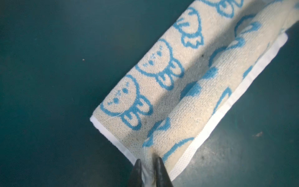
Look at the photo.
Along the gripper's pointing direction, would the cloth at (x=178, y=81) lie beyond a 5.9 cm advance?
Yep
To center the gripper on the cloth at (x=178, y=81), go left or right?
Right
